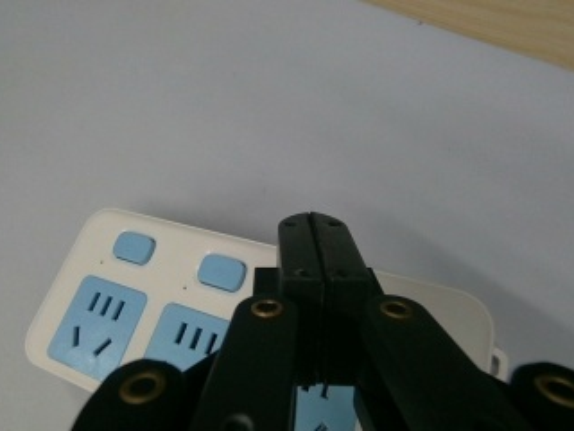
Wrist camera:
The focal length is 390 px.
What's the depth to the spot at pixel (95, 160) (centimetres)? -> Estimated at 22.5 centimetres.
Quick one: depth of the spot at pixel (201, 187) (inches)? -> Close to 7.8 inches.
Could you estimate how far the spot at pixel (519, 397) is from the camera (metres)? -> About 0.056 metres from the camera.
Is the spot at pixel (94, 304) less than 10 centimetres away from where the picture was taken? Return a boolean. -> false
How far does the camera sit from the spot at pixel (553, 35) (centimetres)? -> The spot at pixel (553, 35) sits about 21.2 centimetres away.
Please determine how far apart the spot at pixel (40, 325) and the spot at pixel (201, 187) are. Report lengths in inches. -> My estimate is 3.7 inches.
